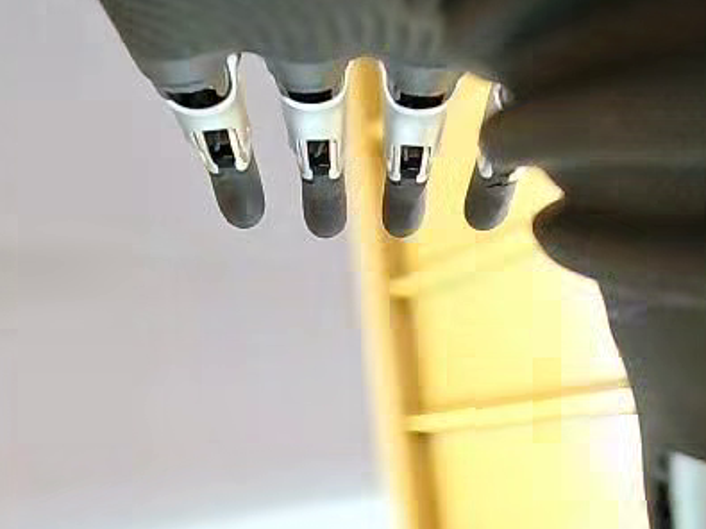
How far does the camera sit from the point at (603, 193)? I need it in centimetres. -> Its depth is about 7.0 centimetres.
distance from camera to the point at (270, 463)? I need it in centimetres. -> Estimated at 75.4 centimetres.
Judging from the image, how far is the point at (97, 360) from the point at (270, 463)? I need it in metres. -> ~0.270 metres
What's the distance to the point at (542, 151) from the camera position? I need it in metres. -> Maybe 0.070 metres.
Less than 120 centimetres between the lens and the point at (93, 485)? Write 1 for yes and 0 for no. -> 1
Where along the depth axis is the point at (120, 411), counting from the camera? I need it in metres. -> 0.661 metres from the camera.
